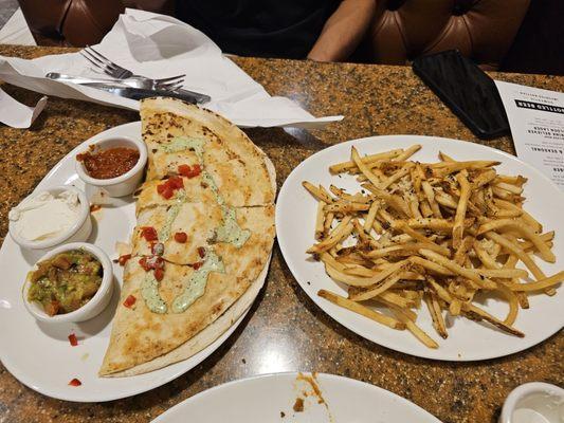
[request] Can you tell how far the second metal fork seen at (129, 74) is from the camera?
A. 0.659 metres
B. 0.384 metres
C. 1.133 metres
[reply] A.
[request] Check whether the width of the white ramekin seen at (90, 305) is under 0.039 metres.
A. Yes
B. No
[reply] B.
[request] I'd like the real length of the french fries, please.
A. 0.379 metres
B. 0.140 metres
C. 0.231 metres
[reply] C.
